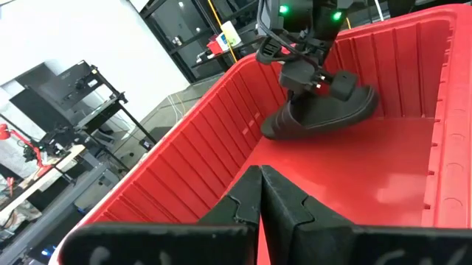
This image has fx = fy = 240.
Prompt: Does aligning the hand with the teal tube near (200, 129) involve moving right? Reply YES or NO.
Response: The camera can't see the teal tube from here.

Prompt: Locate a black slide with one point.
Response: (324, 113)

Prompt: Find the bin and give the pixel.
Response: (214, 140)

